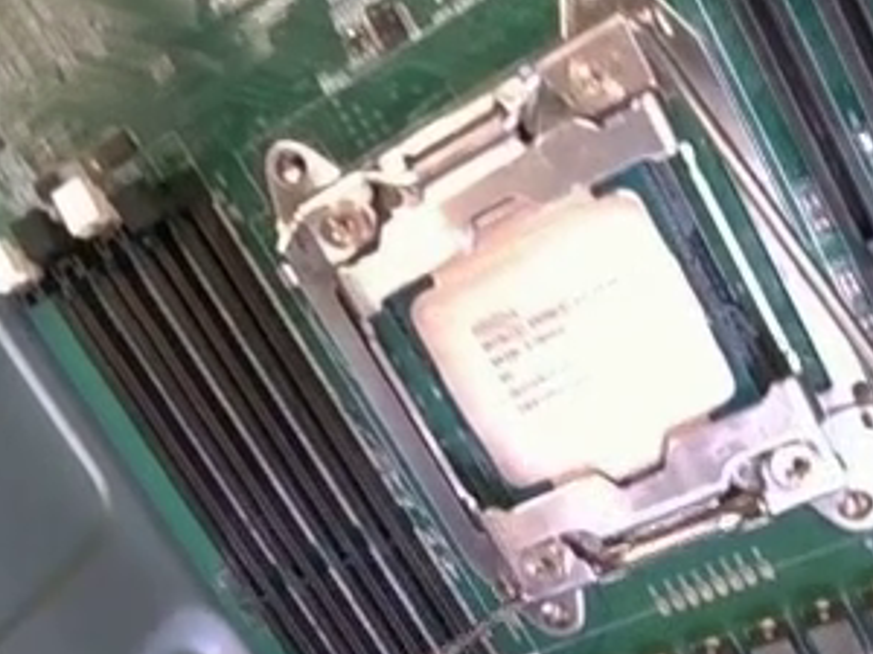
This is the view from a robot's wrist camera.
Suppose the cpu and a cup placed at the exact middle of the image trade positions. Which way does the cup travel, right or left?
right
Would a person facing the camera need to reach to their right to get the cpu?
no
